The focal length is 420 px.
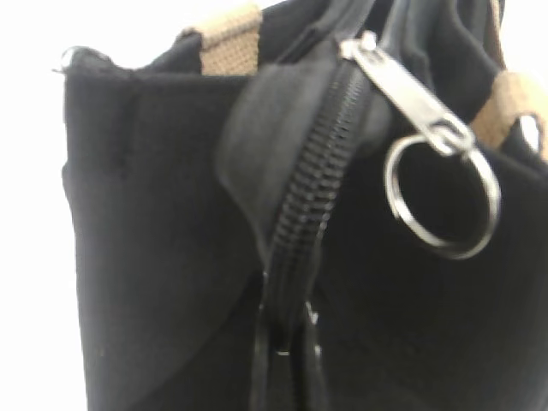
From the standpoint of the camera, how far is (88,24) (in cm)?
39.1

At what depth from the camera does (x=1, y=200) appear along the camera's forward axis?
0.822 feet

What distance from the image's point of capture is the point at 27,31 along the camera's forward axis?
36.9 cm
